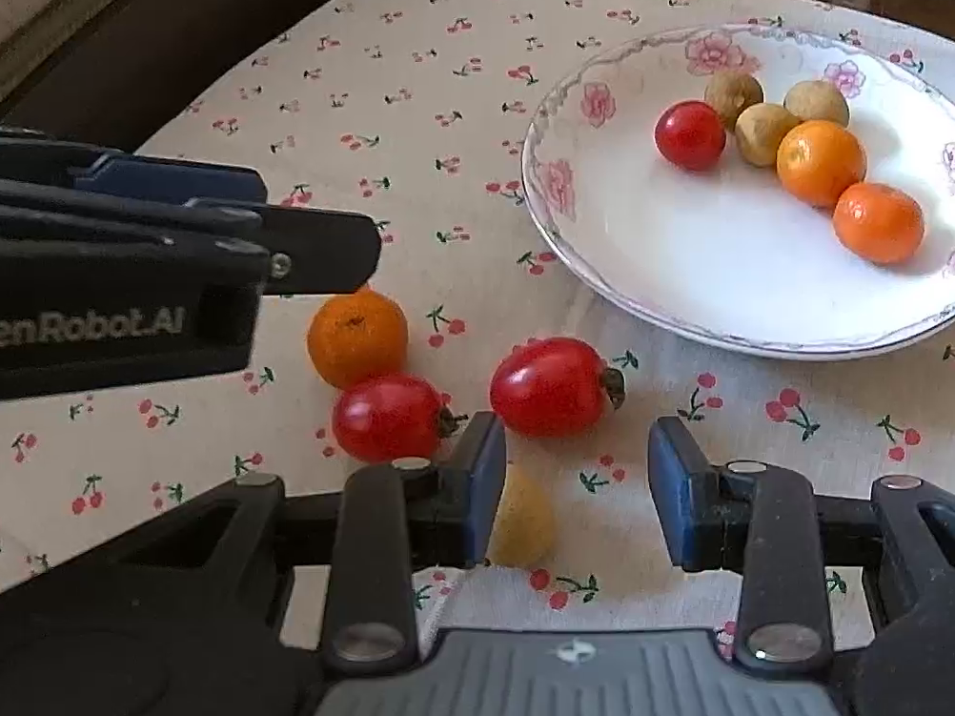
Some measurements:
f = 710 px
**Is the measured width of the small red tomato at column 692, row 135 below 0.013m? Yes or no?**
No

**Which way, up or down in the image, would the small yellow-brown fruit at column 766, row 122 have to slide to end up at the plate at column 713, row 255?**
down

**The plate at column 713, row 255 is the goal: which vertical direction on screen gets the small red tomato at column 692, row 135 there?**
down

**Which lateral direction should the small red tomato at column 692, row 135 be displaced in so that it is horizontally centred in the frame, the camera remaining stationary?**
left

